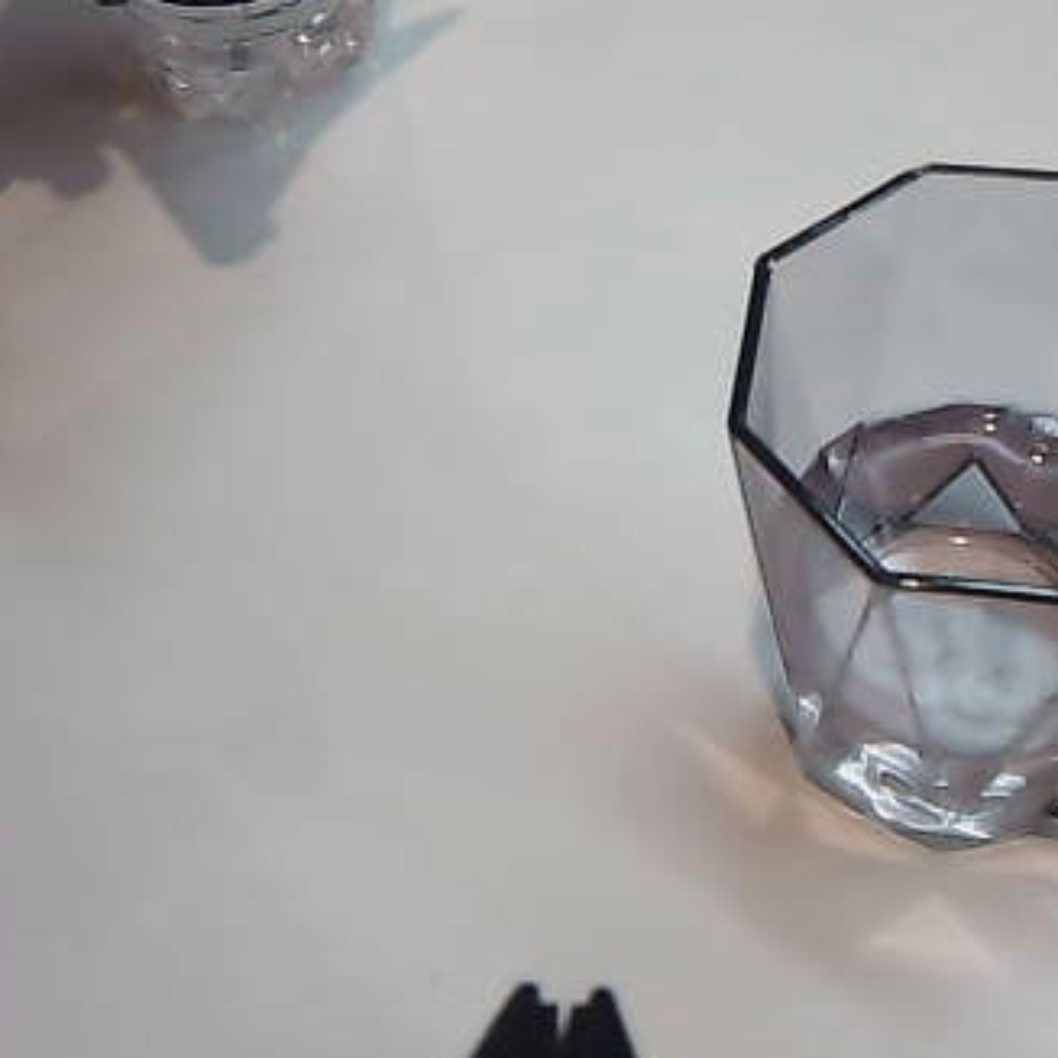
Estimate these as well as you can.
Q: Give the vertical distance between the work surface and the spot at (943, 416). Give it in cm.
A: It's 4.9 cm up.
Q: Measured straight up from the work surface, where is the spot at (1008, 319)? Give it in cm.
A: Its height is 7.6 cm.
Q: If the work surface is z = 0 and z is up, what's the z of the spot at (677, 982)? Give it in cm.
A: It's 0.0 cm up.
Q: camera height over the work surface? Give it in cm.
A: It's 26.3 cm up.
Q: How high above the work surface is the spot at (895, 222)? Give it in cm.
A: It's 9.7 cm up.
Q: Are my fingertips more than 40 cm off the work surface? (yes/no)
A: No
